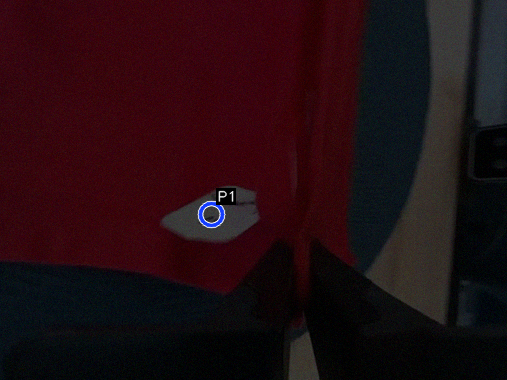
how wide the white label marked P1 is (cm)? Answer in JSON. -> {"estimate_cm": 2.3}
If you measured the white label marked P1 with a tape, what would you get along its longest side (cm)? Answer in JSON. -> {"estimate_cm": 4.0}
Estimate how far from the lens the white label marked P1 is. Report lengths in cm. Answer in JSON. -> {"estimate_cm": 15.4}
